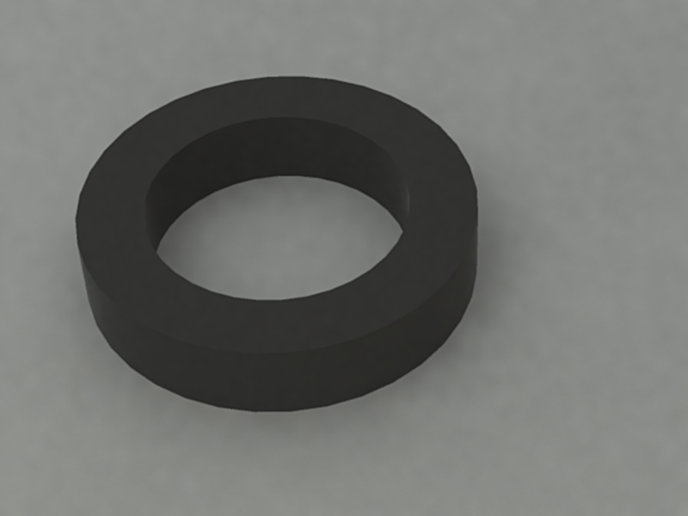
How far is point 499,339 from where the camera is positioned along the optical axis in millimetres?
509

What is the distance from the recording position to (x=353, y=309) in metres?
0.486

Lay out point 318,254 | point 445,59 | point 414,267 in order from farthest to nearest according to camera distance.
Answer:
point 445,59 > point 318,254 > point 414,267

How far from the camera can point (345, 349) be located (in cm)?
48.0

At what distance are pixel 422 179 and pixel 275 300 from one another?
6.2 cm

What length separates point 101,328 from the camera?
514mm

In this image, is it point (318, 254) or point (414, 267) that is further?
point (318, 254)

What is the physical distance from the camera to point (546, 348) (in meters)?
0.506

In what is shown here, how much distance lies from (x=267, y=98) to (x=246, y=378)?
4.10 inches

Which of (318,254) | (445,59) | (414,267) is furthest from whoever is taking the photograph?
(445,59)

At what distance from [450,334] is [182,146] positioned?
98 millimetres

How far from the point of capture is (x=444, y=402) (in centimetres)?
49.3

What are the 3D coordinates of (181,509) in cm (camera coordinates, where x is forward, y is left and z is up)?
(47.1, 4.2, -6.5)

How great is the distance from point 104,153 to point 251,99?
0.048 meters

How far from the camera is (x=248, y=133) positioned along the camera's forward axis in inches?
21.51

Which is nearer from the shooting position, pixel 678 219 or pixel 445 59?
pixel 678 219

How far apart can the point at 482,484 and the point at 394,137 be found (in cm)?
11.5

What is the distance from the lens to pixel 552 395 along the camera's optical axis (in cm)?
49.4

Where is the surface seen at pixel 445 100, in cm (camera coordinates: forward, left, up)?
(58.3, -3.3, 5.1)

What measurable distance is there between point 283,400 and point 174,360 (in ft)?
0.103

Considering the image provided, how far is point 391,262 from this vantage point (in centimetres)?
49.8

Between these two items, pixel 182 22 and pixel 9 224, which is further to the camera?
pixel 182 22

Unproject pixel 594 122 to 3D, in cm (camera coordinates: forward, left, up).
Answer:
(57.3, -7.9, 4.3)
